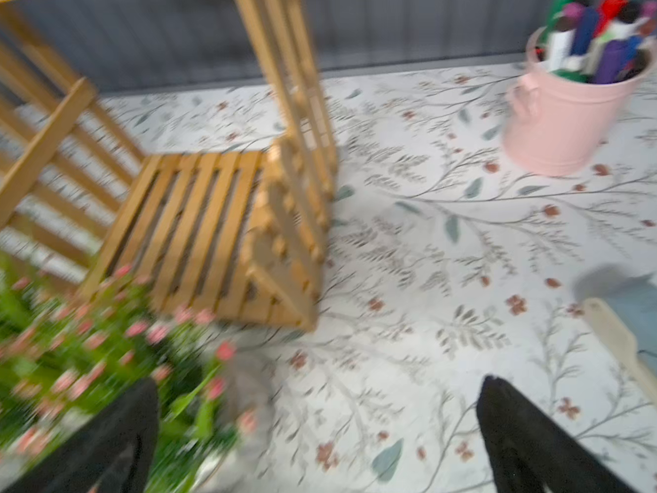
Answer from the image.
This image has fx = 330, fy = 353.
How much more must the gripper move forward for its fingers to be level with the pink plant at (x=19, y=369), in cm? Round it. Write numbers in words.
eight centimetres

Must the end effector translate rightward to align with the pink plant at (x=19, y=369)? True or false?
false

